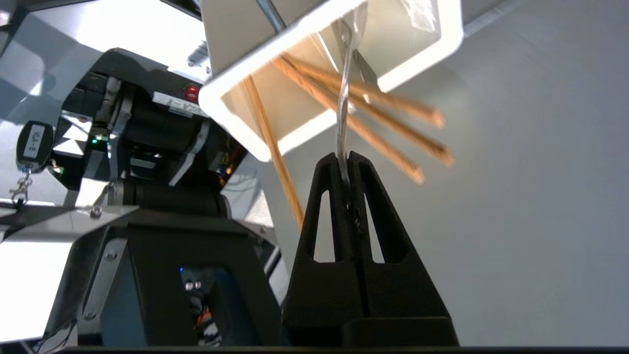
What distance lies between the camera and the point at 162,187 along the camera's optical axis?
478mm

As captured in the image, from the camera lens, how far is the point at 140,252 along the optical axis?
34.3 centimetres

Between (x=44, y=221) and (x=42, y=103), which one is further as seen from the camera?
(x=42, y=103)

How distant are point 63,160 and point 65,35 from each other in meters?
0.261

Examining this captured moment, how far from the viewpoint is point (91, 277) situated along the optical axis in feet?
1.173

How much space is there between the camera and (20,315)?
1.090 feet

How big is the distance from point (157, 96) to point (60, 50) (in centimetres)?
13.8

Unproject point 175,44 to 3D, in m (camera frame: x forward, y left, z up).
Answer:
(0.497, 0.218, 0.216)

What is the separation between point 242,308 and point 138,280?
0.376 ft

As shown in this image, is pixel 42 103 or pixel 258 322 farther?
pixel 42 103

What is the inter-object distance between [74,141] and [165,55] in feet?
0.849

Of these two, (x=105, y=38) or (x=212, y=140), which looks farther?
(x=212, y=140)

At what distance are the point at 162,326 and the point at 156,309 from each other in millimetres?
20

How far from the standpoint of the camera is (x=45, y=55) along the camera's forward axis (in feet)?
1.465

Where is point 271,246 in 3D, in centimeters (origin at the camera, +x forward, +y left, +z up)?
(48.3, 6.7, -9.8)

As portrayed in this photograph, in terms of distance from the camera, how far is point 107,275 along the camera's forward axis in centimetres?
36.0

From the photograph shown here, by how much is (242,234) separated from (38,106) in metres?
0.375

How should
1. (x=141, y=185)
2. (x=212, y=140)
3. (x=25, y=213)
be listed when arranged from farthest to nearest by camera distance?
(x=212, y=140) → (x=141, y=185) → (x=25, y=213)

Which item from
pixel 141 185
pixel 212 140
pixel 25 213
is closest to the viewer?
pixel 25 213

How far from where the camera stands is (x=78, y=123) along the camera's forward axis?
22.26 inches

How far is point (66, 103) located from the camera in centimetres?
52.6

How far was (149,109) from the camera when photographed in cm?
60.5

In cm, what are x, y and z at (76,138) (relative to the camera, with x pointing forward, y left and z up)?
(58.5, 43.9, 7.9)
